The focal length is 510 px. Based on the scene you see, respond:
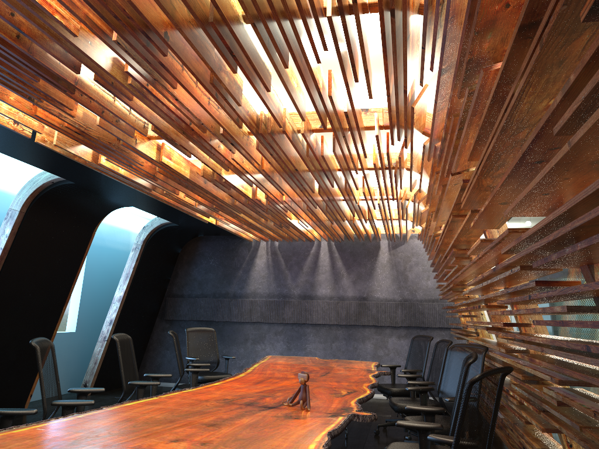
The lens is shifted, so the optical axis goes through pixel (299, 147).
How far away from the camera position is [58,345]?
9.09m

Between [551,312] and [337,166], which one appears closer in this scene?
[551,312]

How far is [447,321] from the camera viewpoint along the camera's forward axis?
385 inches

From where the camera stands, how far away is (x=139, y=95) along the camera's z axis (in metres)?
3.70

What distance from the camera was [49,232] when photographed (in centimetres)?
724

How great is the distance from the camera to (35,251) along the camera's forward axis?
278 inches

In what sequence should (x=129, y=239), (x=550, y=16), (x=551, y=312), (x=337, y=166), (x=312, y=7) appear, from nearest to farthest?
(x=550, y=16) < (x=551, y=312) < (x=312, y=7) < (x=337, y=166) < (x=129, y=239)

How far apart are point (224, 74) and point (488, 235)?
2.46m

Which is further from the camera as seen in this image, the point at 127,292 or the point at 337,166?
the point at 127,292

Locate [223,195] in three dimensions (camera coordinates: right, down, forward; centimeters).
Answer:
(-103, 66, 700)

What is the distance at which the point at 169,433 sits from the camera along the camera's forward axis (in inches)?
110

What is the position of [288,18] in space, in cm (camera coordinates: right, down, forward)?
(-6, -68, 268)

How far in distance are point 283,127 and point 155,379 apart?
321 centimetres

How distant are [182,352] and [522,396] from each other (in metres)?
8.18

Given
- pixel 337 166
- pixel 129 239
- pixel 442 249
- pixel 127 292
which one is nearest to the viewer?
pixel 337 166

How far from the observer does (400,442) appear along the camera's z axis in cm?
375

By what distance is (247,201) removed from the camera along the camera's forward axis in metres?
7.17

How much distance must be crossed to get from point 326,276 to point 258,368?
4.37 metres

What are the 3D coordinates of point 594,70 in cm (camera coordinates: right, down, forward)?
(77, -20, 134)

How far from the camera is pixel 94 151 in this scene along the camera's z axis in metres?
5.39

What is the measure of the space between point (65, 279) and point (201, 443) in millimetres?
6054

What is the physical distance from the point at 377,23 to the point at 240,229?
21.4ft

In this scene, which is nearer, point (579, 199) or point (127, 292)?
point (579, 199)
